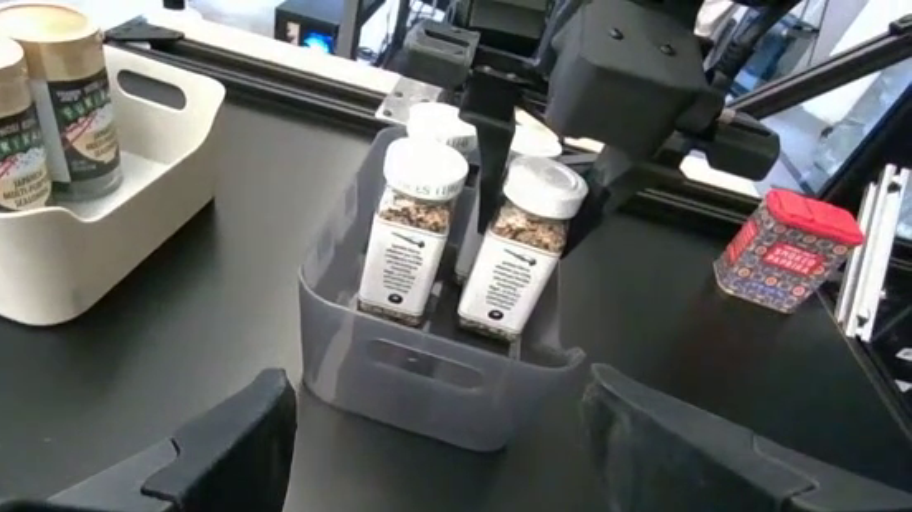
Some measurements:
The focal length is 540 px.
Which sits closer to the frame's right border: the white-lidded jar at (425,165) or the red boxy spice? the red boxy spice
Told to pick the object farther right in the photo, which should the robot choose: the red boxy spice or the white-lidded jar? the red boxy spice
